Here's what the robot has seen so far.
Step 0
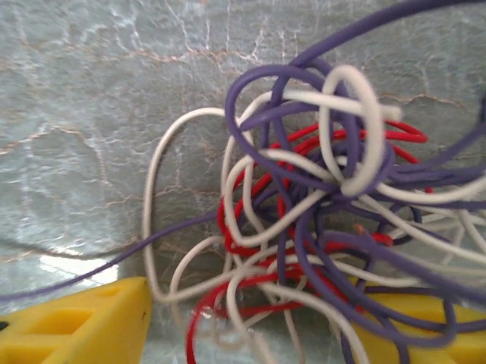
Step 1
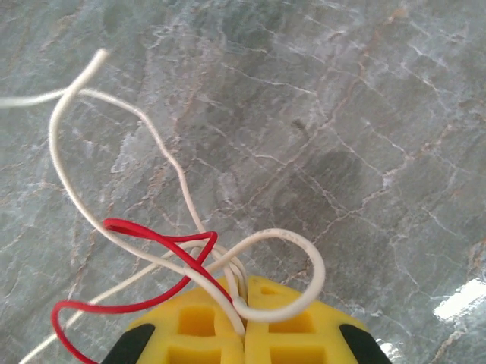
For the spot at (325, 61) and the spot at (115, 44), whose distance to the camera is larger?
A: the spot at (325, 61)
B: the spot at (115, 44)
B: the spot at (115, 44)

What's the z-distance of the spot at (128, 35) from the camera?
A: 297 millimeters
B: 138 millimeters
B: 138 millimeters

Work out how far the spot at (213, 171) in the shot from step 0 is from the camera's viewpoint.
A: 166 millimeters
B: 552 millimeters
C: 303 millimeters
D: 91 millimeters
D: 91 millimeters

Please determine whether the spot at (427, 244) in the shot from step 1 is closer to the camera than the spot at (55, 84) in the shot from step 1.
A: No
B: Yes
B: Yes

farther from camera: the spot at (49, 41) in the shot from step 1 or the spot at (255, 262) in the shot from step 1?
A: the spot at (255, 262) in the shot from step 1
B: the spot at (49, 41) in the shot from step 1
B: the spot at (49, 41) in the shot from step 1

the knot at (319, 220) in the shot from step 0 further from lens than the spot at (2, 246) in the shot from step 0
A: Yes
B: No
B: No

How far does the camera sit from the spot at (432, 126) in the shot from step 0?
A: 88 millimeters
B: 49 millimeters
A: 88 millimeters

